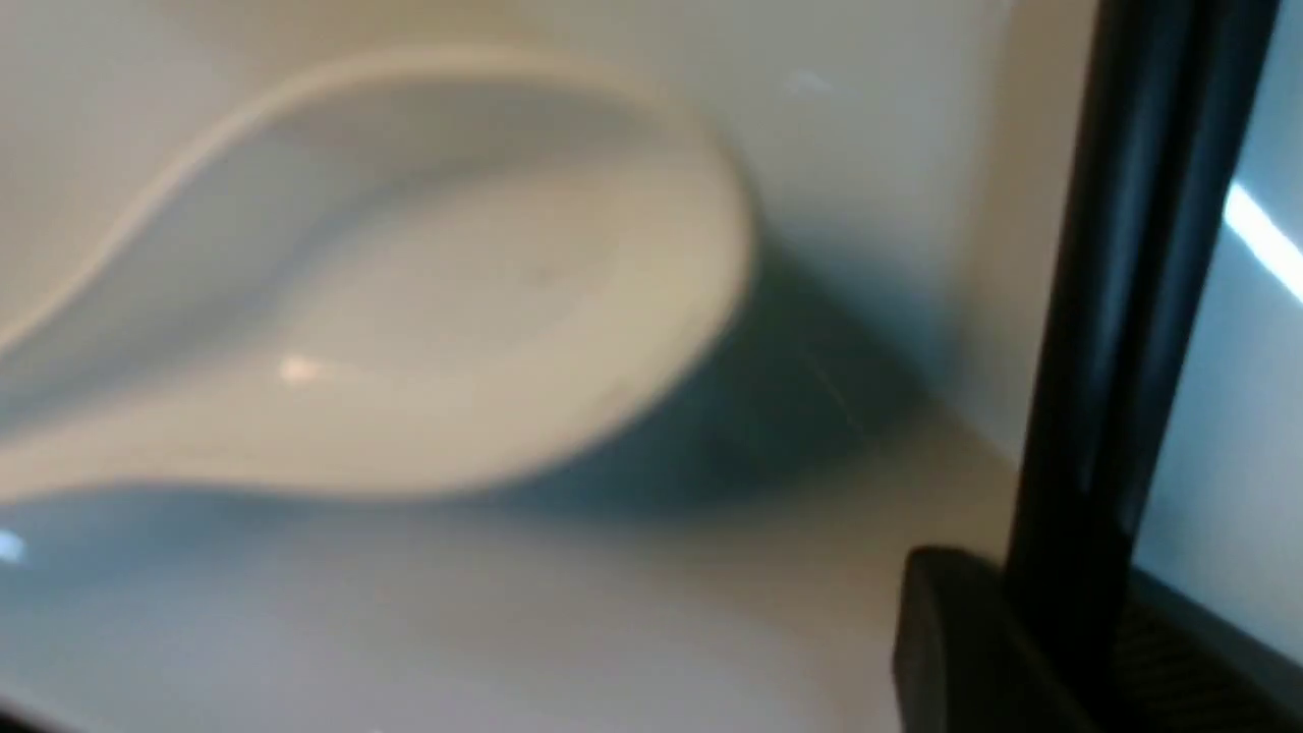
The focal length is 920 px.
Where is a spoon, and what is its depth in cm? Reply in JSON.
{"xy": [422, 273], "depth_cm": 10.5}
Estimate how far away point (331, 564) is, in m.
0.124
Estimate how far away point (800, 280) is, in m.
0.106
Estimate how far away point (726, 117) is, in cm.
9.7
